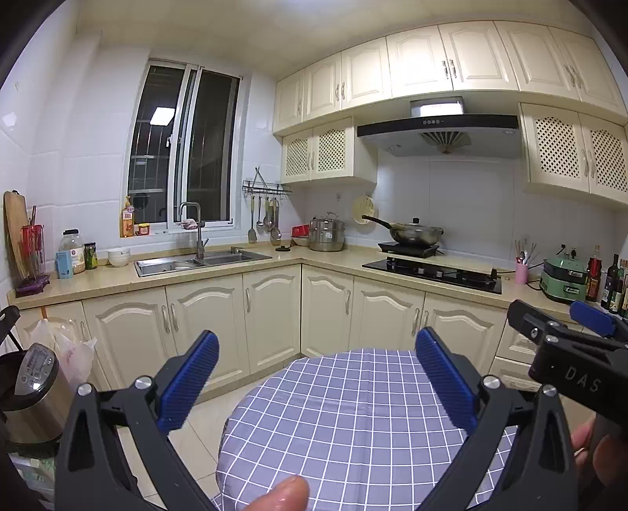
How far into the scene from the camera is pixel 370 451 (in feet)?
0.98

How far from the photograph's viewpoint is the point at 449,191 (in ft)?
4.45

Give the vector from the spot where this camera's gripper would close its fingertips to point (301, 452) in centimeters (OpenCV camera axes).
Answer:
(-2.3, 26.9, 17.0)

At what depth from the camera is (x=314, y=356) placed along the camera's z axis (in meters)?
1.58

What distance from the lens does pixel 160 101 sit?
1.22m

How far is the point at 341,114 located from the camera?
142.0 centimetres

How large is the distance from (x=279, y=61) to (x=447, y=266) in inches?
76.94

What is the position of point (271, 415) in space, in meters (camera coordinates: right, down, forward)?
(-0.083, 0.286, 0.384)

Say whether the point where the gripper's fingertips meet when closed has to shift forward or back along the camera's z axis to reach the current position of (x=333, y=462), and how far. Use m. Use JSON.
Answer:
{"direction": "forward", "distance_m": 0.150}

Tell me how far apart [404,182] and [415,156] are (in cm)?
21.0

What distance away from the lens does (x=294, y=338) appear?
1616 mm

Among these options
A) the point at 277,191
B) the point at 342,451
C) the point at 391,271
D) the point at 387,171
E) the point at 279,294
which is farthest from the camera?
the point at 277,191

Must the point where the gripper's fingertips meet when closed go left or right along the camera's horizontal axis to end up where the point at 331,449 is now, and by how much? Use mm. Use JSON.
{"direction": "right", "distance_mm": 25}

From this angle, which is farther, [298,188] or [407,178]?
[298,188]

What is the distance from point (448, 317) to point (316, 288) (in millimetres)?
807

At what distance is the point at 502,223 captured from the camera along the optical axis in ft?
3.71

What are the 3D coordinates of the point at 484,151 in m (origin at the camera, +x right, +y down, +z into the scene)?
(1.023, -0.677, 1.083)

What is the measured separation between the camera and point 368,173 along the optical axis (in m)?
1.63

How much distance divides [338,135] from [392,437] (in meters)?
1.71

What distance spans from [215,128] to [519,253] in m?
2.29

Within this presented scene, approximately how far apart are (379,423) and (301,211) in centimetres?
205.1

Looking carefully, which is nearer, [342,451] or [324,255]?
[342,451]

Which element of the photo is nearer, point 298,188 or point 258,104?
point 258,104

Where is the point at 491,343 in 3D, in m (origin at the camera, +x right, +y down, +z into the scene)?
(0.756, 0.347, 0.799)

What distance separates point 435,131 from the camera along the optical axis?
96.1cm

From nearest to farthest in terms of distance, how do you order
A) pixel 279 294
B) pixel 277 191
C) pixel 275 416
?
1. pixel 275 416
2. pixel 279 294
3. pixel 277 191

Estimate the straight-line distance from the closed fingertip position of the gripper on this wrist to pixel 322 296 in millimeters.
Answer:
1342
